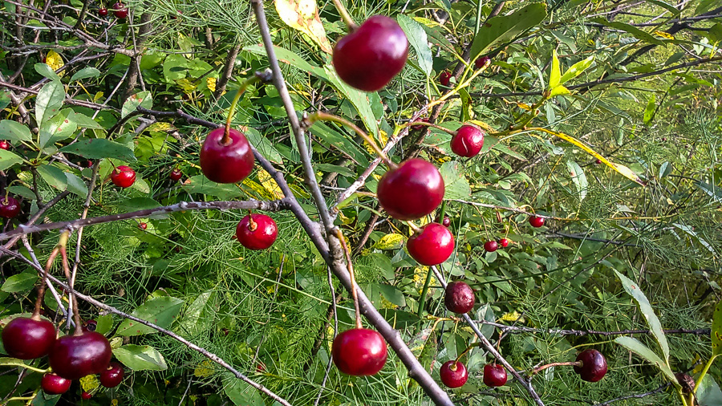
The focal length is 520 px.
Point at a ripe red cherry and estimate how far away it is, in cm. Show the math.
Location: (371, 54)
Endpoints: (342, 79), (400, 27)
Size in the image = √((400 − 342)² + (79 − 27)²) = 78 px
Real size ≈ 1.7 cm
Depth = focal length × real size / size in the image = 520 × 1.7 / 78 = 11.3 cm
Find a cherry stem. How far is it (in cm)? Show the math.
Location: (350, 276)
Endpoints: (339, 229), (361, 326)
Size in the image = √((361 − 339)² + (326 − 229)²) = 99 px
Real size ≈ 2.5 cm
Depth = focal length × real size / size in the image = 520 × 2.5 / 99 = 13.1 cm
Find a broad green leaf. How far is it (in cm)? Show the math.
Location: (646, 312)
Endpoints: (615, 269), (668, 361)
Size in the image = √((668 − 615)² + (361 − 269)²) = 106 px
Real size ≈ 3.9 cm
Depth = focal length × real size / size in the image = 520 × 3.9 / 106 = 19.1 cm
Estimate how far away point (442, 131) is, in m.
0.275
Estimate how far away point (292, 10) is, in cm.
16.1
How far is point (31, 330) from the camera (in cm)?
15.3
